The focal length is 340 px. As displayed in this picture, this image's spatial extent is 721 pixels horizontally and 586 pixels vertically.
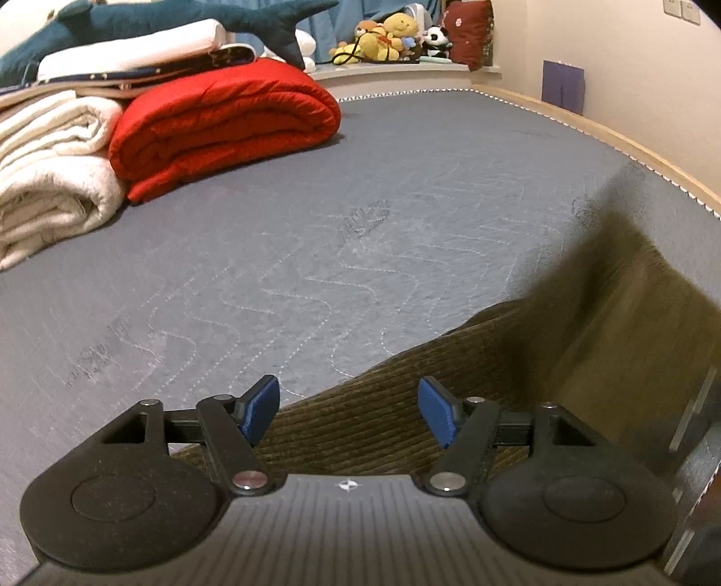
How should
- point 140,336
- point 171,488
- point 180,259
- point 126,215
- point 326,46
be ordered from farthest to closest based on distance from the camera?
point 326,46
point 126,215
point 180,259
point 140,336
point 171,488

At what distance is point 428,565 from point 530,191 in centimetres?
63.9

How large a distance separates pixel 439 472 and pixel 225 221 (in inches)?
22.41

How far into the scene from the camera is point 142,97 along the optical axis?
1.939 ft

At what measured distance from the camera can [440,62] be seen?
1200 millimetres

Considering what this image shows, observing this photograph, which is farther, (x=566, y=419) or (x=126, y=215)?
(x=126, y=215)

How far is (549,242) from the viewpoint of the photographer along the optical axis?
41.9 centimetres

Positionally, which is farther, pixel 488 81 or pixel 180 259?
pixel 488 81

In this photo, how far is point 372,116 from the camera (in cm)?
94.5

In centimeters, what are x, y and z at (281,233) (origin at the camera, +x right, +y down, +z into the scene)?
(-10.1, -10.2, 49.7)

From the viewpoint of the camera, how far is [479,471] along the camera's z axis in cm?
6.1

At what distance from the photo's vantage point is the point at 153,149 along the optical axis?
62.3 centimetres

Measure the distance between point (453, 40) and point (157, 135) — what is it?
4.558 feet

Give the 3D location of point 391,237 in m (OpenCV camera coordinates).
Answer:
(0.060, -0.087, 0.459)

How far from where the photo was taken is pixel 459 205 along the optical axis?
50.8 centimetres

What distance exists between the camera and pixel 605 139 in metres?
0.75

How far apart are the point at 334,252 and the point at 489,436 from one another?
0.39 metres

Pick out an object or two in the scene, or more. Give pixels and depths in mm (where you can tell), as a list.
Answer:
- red quilt (225, 121): 642 mm
- white blanket (49, 166)
- grey mattress (360, 203): 540 mm
- soft toys (387, 40): 1179 mm
- olive corduroy pants (405, 405)
